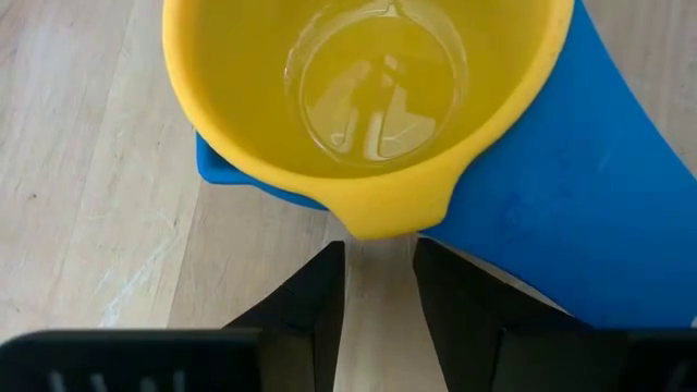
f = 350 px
What's the depth of the spot at pixel (675, 92) in this frame?
Answer: 9.1 cm.
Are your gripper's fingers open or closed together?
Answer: Open, with a gap between them
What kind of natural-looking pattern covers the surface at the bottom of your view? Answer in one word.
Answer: Woodgrain
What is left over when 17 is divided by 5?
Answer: A remainder of 2
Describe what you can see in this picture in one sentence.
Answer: Black gripper fingers are close to the protruding edge of a round yellow plastic container, which sits partly over a flat blue object on a light wooden surface.
